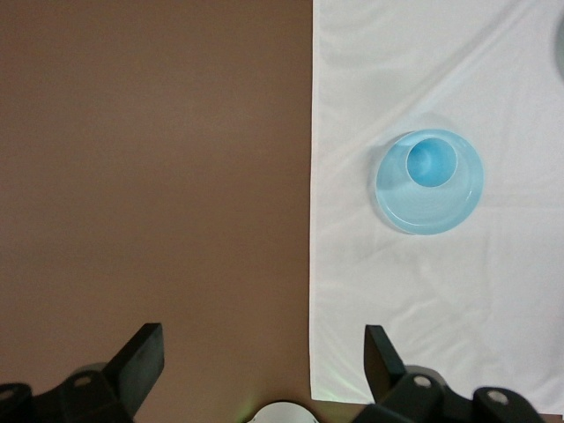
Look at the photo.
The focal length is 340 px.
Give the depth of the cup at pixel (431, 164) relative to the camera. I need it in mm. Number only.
580
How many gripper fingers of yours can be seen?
Two fingers
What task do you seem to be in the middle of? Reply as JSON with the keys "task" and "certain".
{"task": "possibly handling or arranging tableware on a cloth", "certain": false}
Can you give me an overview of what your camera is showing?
I'm looking down at a brown surface with a white cloth spread over the right side. A light blue cup sits on a matching round dish on the cloth, and a bit of something grey shows at the right edge. My dark gripper fingers reach in from the bottom, with part of a white rounded object between them.
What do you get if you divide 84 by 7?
Dividing 84 by 7 gives 12.
